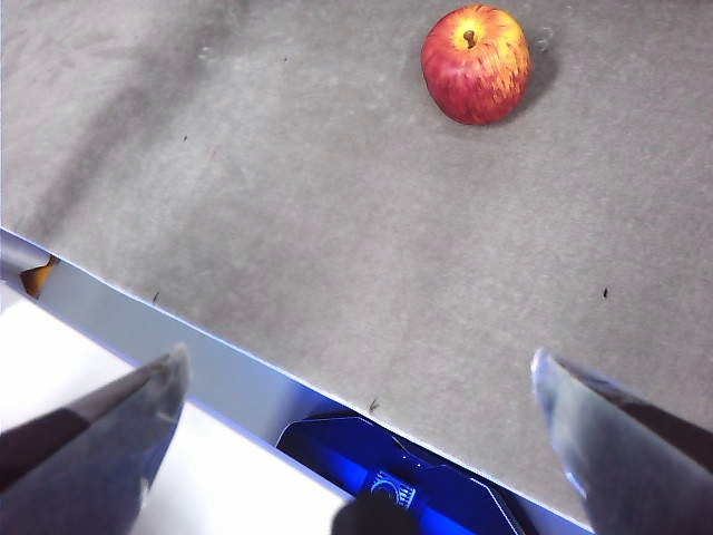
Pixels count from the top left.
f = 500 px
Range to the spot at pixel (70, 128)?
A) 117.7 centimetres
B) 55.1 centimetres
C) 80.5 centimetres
B

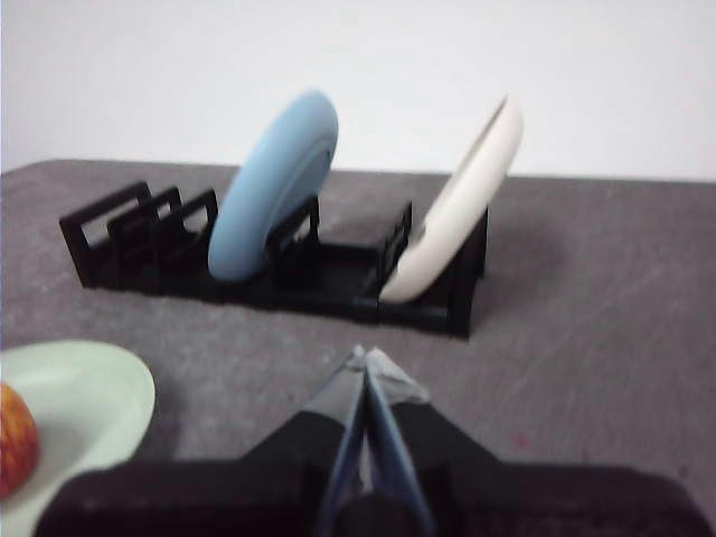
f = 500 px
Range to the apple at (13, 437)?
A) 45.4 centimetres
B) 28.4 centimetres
B

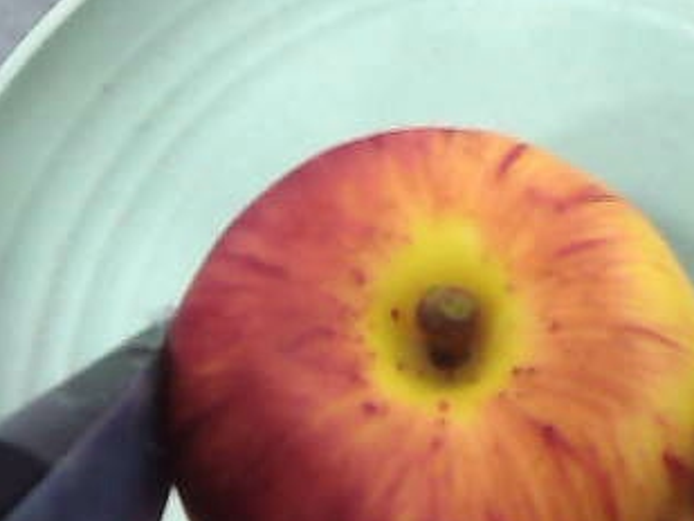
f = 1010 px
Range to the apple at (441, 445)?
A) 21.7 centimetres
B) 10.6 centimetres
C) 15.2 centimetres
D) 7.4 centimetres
B

